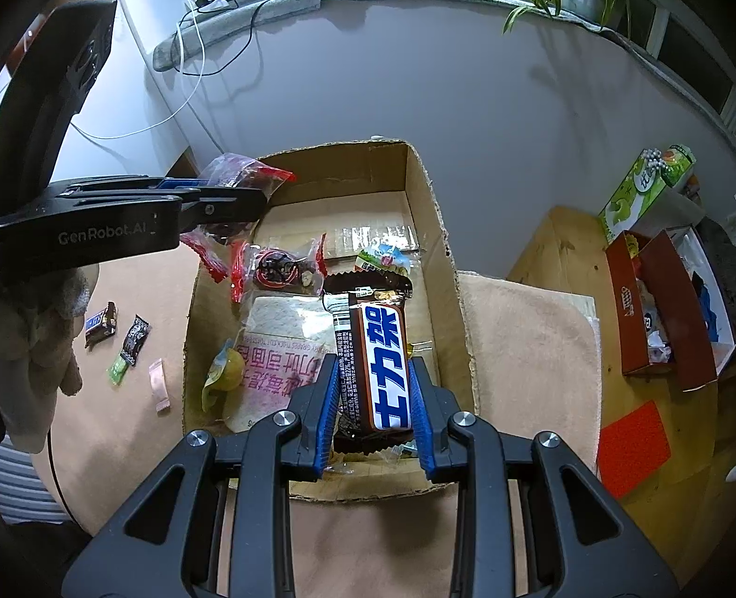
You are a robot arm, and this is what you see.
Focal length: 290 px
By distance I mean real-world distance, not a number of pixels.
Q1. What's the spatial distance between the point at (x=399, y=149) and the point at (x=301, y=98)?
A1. My estimate is 391 mm.

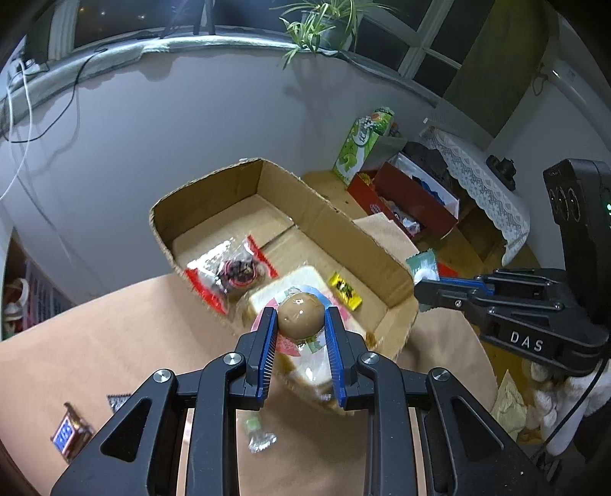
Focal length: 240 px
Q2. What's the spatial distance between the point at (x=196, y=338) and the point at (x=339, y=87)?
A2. My estimate is 696 mm.

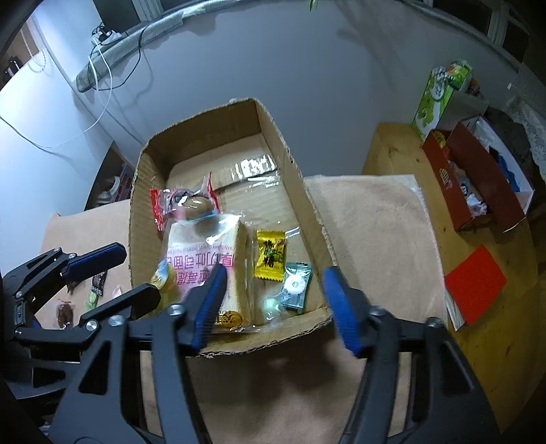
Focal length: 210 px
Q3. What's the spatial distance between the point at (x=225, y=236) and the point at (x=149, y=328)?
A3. My estimate is 124 mm.

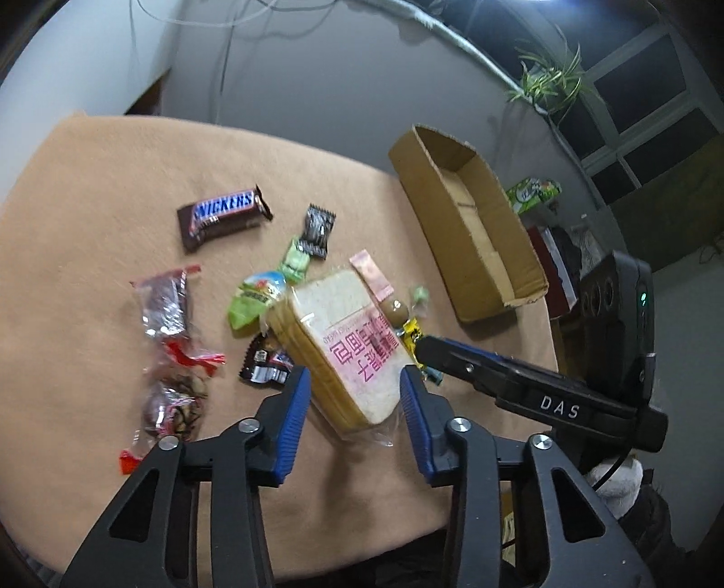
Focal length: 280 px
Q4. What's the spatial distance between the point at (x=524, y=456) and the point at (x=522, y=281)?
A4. My estimate is 369 mm.

